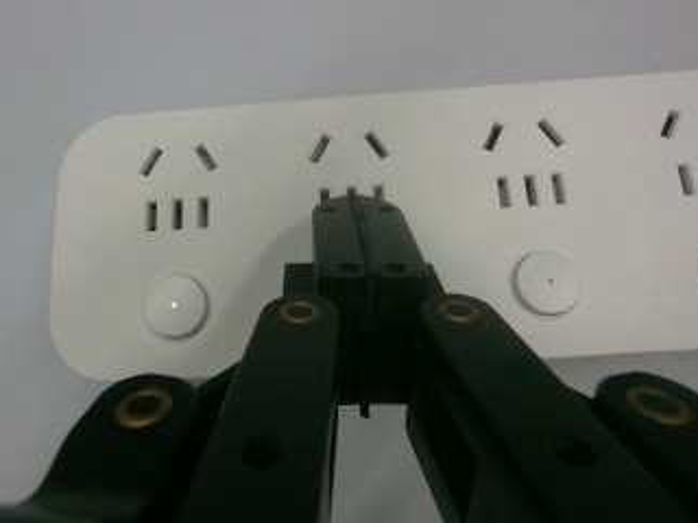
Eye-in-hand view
Prompt: Find a power strip and give the pixel.
Response: 426,219

Prompt: Do you have the round button in sight? Reply YES or NO.
Response: YES

Prompt: Order the surface at 470,406 and the surface at 395,273 by distance to the camera: which is closest?
Response: The surface at 470,406

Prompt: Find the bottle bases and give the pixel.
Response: Not in this picture

